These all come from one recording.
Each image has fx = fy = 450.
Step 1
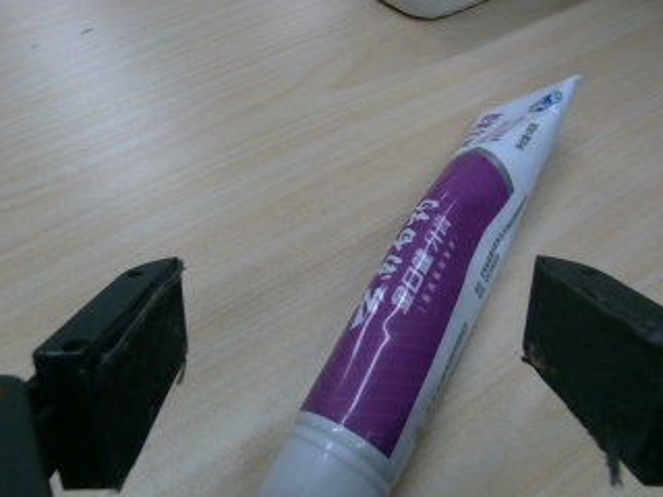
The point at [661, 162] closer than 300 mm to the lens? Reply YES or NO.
YES
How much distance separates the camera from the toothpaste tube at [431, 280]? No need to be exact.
Roughly 127 mm from the viewpoint.
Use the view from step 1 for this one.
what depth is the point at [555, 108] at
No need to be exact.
Around 173 mm.
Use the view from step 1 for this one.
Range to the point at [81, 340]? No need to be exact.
Depth: 63 mm.
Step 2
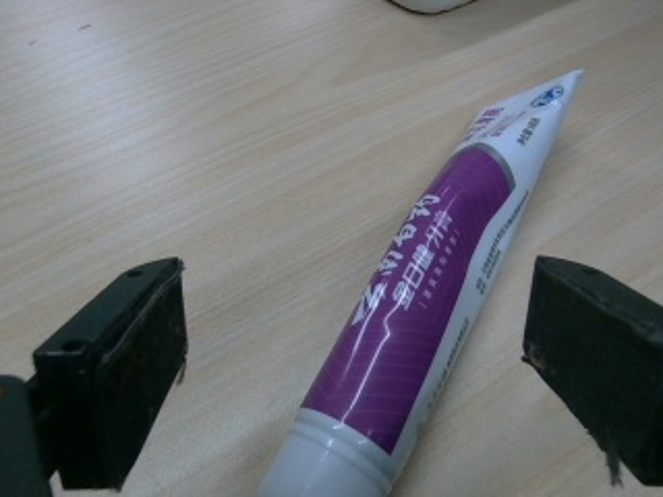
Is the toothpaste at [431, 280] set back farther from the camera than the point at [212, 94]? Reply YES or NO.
NO
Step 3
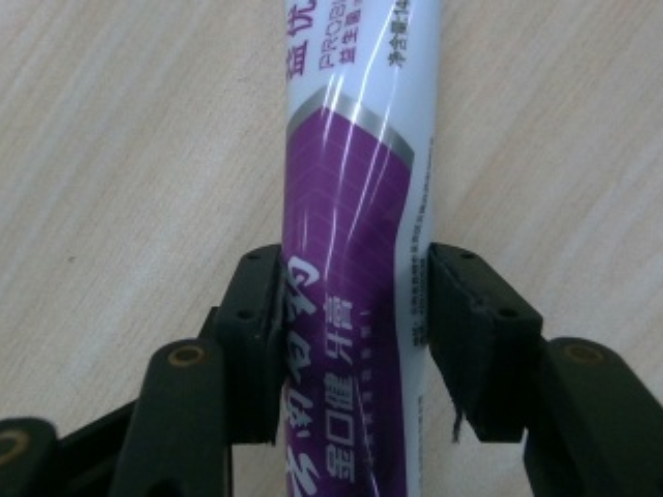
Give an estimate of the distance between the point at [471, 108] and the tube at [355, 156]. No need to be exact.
The distance is about 51 mm.
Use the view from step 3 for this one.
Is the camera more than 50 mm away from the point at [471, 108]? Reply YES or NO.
YES
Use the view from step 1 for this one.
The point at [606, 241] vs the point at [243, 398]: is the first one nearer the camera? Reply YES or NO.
NO
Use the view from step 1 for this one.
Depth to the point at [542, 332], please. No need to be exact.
Its depth is about 91 mm.
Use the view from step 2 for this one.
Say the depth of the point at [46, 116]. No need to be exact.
It's about 225 mm away.
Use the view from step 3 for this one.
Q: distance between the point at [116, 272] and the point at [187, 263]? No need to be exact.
Roughly 18 mm in a straight line.
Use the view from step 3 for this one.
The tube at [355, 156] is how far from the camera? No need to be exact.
75 mm from the camera.
